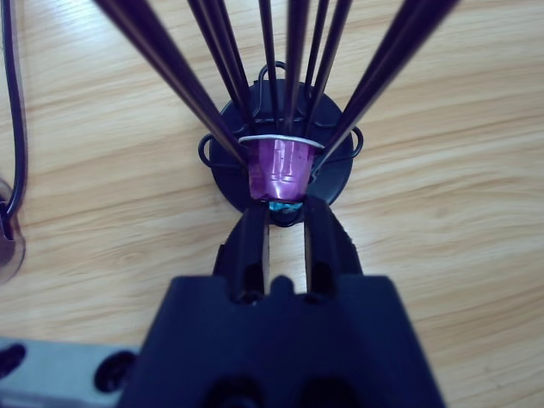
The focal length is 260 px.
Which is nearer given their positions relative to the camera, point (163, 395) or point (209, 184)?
point (163, 395)

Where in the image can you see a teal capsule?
(281, 206)

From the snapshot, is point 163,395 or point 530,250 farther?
point 530,250

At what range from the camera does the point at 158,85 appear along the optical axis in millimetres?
208

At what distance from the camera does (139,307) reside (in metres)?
0.20

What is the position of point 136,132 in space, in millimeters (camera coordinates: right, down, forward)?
(-107, -56, 208)

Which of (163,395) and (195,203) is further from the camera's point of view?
(195,203)

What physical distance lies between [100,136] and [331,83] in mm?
188

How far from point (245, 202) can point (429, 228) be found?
14.8 cm

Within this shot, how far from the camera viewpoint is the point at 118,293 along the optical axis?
0.667 feet

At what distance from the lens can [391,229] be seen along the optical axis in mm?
201

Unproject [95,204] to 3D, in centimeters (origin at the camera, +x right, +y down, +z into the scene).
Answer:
(-13.9, 0.1, 20.6)

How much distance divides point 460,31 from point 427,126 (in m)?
0.08

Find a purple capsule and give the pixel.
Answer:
(280, 170)

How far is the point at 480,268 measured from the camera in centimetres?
19.8

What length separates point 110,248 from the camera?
0.20m

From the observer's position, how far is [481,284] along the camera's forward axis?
198 mm

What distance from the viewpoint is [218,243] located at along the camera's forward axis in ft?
0.67

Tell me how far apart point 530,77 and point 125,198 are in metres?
0.35
